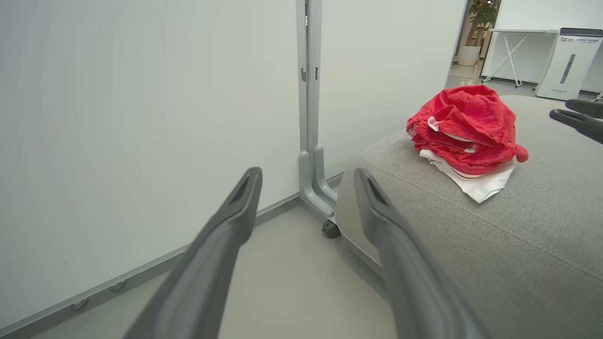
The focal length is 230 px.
[INFO] camera range to the seat at pixel (x=494, y=244) (m): 0.33
[INFO] the surface at (x=447, y=240)-to-white partition wall at pixel (x=141, y=117) depth gap (m): 0.07
[INFO] the white partition wall at pixel (x=141, y=117) ↔ the seat at pixel (x=494, y=244) distance (m): 0.63
[INFO] nearer of the surface at (x=313, y=105) and the surface at (x=486, y=36): surface at (x=313, y=105)
[INFO] proximity winner the surface at (x=539, y=66) vs the surface at (x=390, y=327): surface at (x=390, y=327)
[INFO] range to the surface at (x=309, y=86) (m): 0.67
